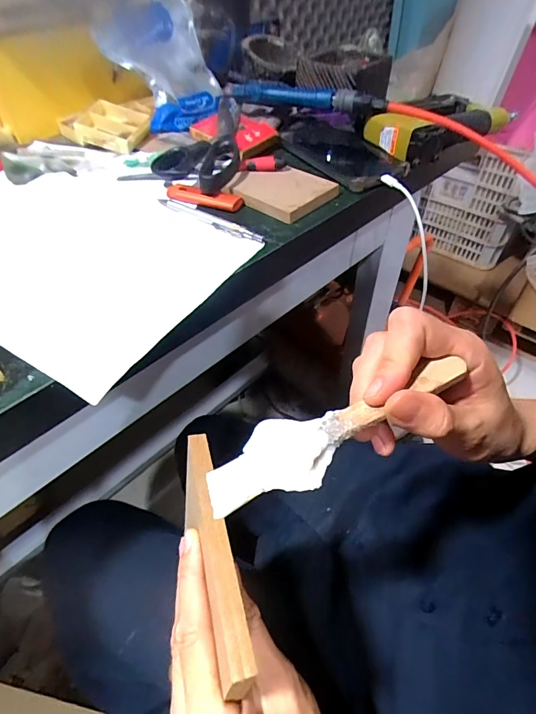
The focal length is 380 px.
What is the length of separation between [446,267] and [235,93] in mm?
1044

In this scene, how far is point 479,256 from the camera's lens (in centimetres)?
128.5

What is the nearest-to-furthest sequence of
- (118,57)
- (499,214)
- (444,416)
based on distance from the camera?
(444,416) → (118,57) → (499,214)

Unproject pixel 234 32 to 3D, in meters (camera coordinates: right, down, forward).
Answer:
(-0.047, -0.463, 0.543)

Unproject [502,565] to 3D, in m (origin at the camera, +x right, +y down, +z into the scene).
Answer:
(0.163, 0.145, 0.265)

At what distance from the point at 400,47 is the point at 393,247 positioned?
4.002 feet

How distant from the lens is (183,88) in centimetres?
47.7

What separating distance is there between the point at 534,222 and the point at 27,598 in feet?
4.645

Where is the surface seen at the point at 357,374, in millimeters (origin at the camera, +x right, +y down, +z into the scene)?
(48, 9, 206)

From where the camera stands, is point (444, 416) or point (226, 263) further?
point (226, 263)

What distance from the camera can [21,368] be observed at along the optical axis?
261 millimetres

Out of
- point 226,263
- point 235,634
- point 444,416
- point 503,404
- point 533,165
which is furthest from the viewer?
point 533,165

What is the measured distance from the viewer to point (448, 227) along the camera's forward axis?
1297 millimetres

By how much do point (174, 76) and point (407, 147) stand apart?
301 mm

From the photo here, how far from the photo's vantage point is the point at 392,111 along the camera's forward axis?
459mm

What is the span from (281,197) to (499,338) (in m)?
1.096

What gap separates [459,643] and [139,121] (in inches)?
25.76

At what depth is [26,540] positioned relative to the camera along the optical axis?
2.475ft

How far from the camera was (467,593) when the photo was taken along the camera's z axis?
291mm

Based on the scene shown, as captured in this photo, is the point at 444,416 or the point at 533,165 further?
the point at 533,165

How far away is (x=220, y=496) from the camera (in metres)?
0.182

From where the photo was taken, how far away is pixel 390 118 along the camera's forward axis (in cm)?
45.6

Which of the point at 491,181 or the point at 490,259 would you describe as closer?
the point at 491,181
